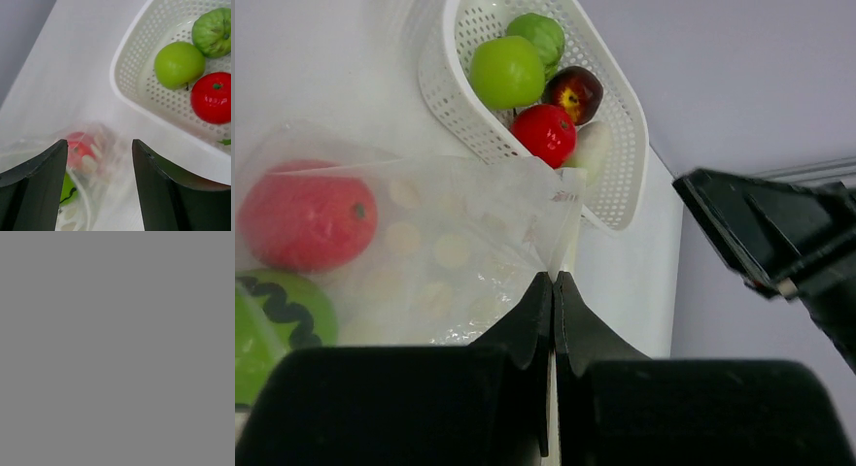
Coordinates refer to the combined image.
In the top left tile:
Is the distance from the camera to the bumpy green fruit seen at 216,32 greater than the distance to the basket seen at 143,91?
No.
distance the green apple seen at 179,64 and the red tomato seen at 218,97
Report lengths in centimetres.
Approximately 7.9cm.
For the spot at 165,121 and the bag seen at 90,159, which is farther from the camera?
The bag seen at 90,159.
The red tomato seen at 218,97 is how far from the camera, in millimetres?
Approximately 272mm.
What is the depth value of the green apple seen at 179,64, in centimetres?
Approximately 30.8cm.
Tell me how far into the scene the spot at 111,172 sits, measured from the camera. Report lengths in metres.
Approximately 0.390m.
